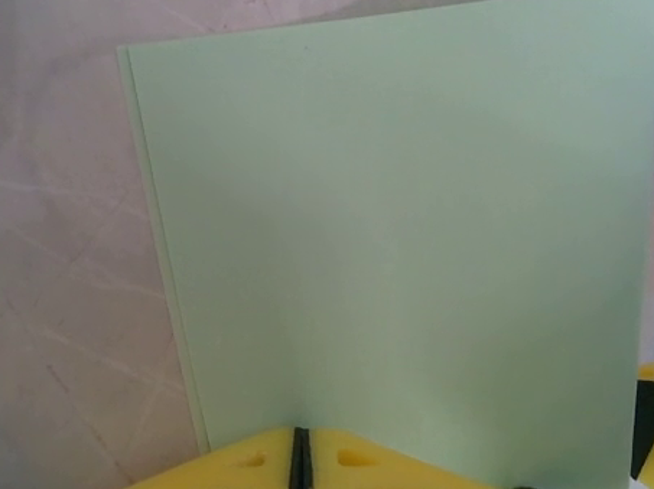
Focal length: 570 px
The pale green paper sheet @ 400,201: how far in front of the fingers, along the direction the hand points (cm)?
Around 1.4 centimetres
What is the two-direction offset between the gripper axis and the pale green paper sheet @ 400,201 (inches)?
Right by 0.6 inches and up by 1.6 inches
